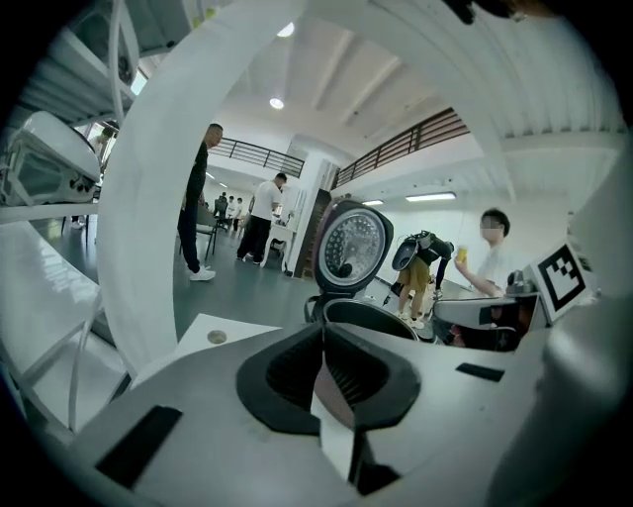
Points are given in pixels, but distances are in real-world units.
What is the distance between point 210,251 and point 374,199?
15.278 feet

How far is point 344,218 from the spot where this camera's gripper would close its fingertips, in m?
0.298

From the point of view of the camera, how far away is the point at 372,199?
4557mm

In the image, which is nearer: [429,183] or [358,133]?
[429,183]

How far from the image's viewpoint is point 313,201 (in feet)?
7.674

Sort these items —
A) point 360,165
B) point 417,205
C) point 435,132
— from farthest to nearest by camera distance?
point 360,165, point 417,205, point 435,132

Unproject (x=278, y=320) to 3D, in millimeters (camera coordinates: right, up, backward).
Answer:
(-416, -695, -1374)

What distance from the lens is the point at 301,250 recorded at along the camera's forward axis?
7.934ft

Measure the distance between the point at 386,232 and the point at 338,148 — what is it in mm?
6427

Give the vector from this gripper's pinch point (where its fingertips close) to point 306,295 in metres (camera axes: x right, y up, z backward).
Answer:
(-0.208, -0.586, -1.950)

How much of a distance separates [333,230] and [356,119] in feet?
21.229

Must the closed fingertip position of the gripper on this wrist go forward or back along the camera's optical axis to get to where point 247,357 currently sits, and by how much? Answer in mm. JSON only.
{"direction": "back", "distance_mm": 53}

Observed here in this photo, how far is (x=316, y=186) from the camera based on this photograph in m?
2.315

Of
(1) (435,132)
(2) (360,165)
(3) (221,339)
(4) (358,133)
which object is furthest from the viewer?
(4) (358,133)

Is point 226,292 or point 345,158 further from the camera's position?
point 345,158

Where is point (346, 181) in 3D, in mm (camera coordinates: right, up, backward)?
(986, 2573, -5208)

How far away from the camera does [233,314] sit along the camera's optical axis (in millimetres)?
1225

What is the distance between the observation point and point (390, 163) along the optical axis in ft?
9.355

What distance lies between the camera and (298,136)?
5.022 m

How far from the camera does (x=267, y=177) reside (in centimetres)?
513.7

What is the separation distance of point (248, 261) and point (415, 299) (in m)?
2.780

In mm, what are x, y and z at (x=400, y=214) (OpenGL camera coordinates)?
(2241, 1020, -3826)

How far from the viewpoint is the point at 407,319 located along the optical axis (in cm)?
177.6

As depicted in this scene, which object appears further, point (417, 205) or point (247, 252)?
point (417, 205)

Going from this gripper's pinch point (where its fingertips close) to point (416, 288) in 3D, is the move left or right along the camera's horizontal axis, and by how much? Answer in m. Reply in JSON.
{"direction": "right", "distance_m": 1.245}

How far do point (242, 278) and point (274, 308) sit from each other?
759mm

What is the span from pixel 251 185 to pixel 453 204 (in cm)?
615.9
